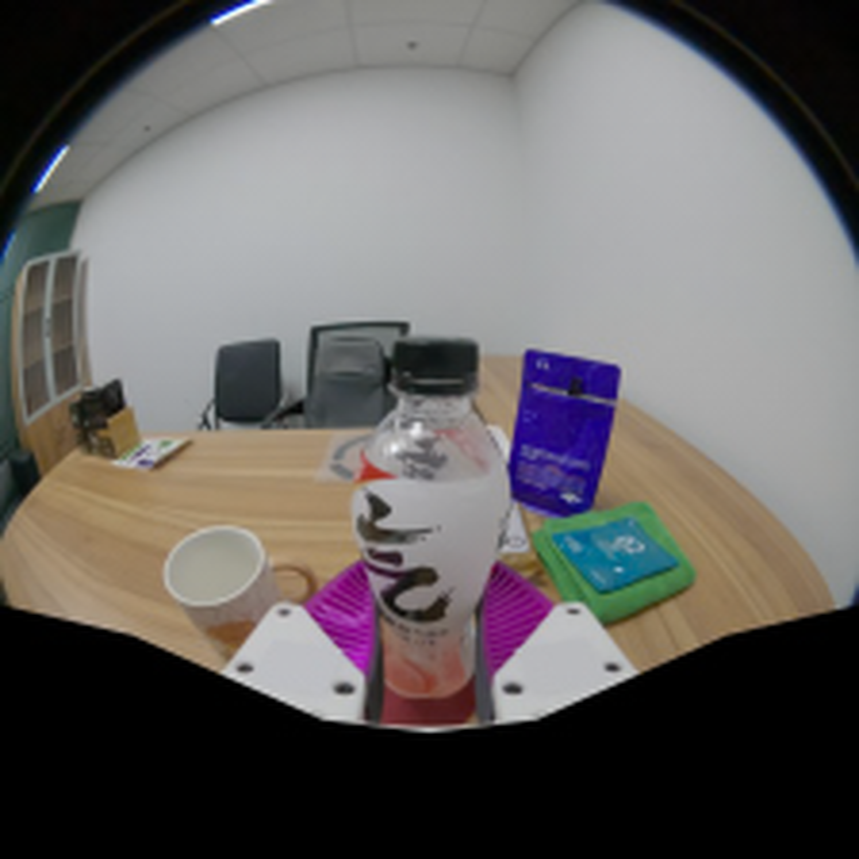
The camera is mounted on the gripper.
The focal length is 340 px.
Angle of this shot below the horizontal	23°
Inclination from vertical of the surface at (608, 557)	86°
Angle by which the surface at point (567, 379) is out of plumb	5°
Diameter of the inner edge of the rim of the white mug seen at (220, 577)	0.085 m
